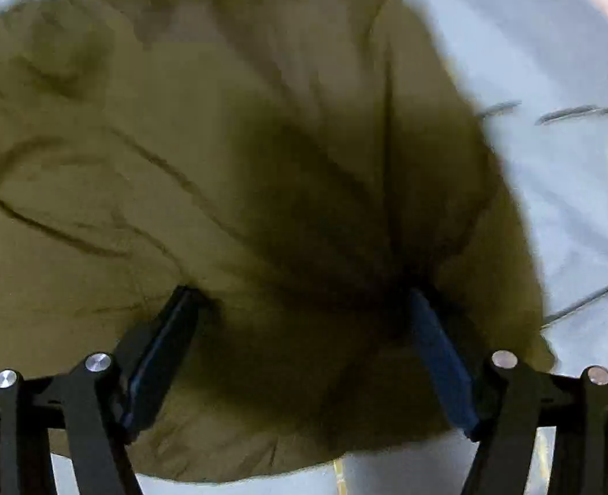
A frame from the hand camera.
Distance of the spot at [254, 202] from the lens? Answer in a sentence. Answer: The camera is separated from the spot at [254, 202] by 109 mm.
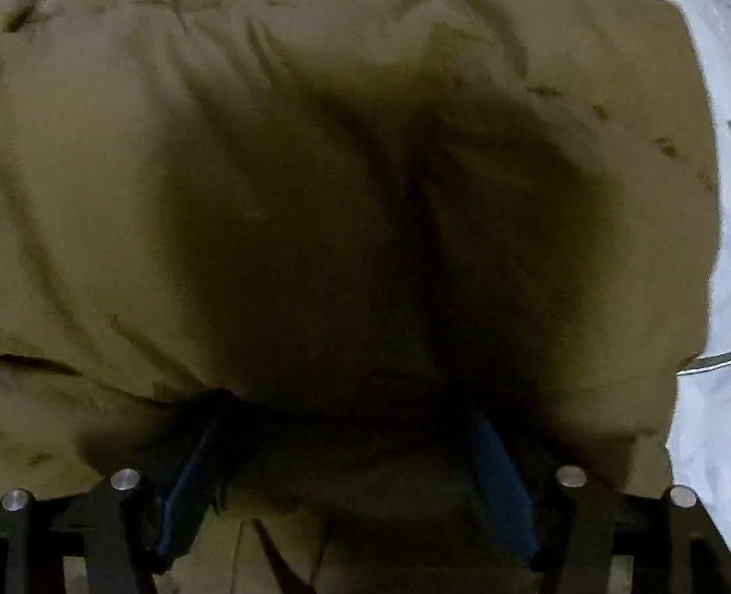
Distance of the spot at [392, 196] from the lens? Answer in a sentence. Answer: The camera is separated from the spot at [392, 196] by 85 mm.
